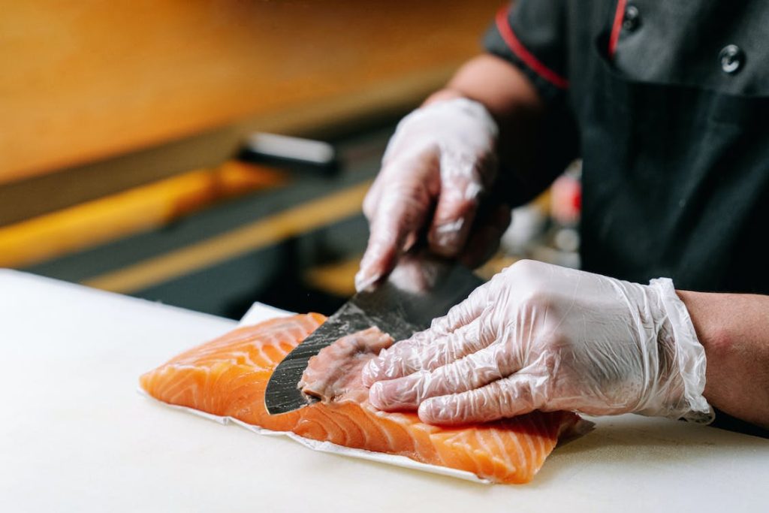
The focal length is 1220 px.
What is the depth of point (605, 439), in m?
0.669
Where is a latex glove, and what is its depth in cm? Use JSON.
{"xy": [547, 353], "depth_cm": 62.5}
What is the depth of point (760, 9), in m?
0.749
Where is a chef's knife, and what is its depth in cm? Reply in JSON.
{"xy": [378, 310], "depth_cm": 72.9}
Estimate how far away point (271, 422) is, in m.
0.668
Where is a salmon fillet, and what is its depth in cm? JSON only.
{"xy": [346, 421], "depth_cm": 65.2}
